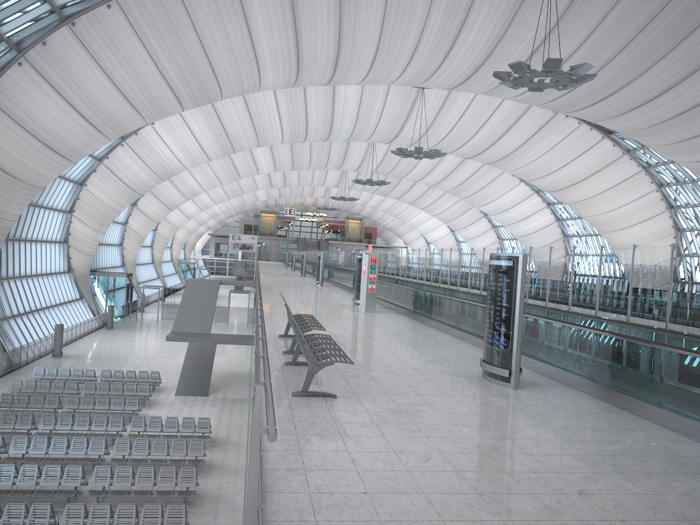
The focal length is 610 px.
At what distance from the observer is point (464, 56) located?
100ft

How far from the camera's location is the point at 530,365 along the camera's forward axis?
1015cm

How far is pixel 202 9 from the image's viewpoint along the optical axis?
2523cm

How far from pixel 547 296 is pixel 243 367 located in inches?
969

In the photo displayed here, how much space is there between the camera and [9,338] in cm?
3265

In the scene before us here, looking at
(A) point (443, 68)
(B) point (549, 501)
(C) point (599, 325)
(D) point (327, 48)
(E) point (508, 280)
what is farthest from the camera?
(A) point (443, 68)

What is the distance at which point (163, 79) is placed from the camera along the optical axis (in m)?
28.0

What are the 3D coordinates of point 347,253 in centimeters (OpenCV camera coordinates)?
(-17, -64, 4228)

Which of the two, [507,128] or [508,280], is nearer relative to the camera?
[508,280]

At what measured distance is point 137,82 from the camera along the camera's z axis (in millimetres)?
27533

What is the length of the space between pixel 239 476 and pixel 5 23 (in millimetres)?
18121

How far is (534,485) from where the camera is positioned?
4711 millimetres

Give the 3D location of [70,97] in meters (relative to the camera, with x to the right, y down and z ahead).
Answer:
(-12.27, -7.24, 26.58)

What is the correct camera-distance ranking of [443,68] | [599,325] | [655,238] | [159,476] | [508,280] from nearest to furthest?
1. [508,280]
2. [599,325]
3. [159,476]
4. [443,68]
5. [655,238]

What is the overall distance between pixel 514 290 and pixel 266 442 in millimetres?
4507

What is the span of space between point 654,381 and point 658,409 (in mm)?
375

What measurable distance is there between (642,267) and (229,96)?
27155 millimetres

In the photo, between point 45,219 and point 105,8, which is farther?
point 45,219

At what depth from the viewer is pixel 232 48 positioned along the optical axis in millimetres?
27604

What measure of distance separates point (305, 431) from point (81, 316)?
43.8 m

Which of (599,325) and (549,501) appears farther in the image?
(599,325)

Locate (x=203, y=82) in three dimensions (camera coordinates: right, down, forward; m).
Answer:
(-7.12, -8.74, 29.43)

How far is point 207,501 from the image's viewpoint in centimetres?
1599
